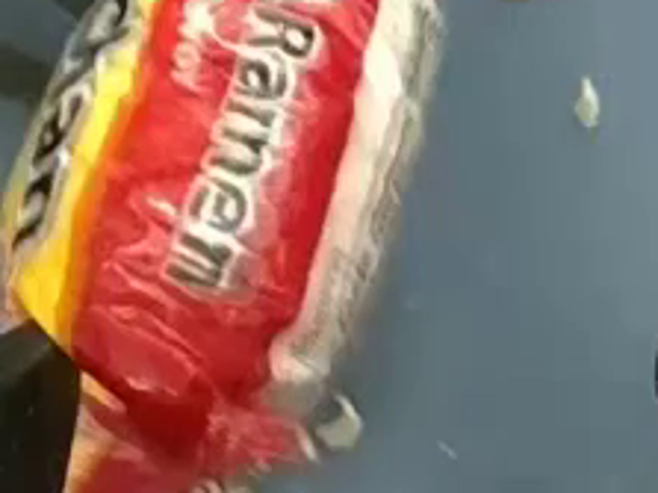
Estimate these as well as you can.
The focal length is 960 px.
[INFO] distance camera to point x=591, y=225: 15.0 cm.
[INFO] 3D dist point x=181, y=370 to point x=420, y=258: 7.0 cm.
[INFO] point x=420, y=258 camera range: 16.4 cm.
